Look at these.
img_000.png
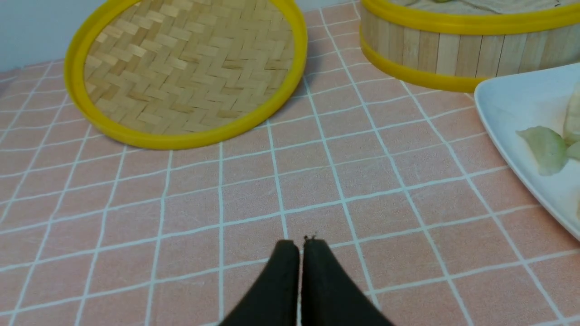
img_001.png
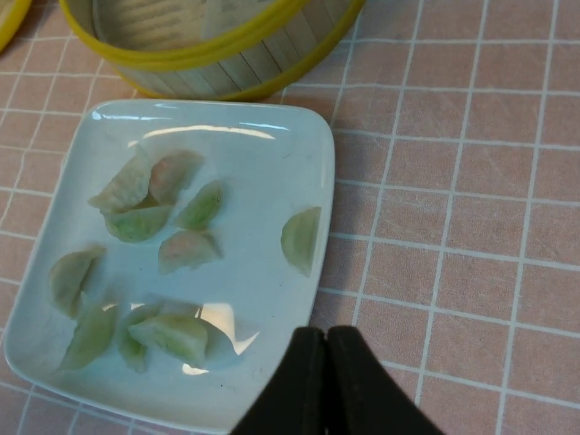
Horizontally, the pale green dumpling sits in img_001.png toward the left.
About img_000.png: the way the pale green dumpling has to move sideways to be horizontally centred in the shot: left.
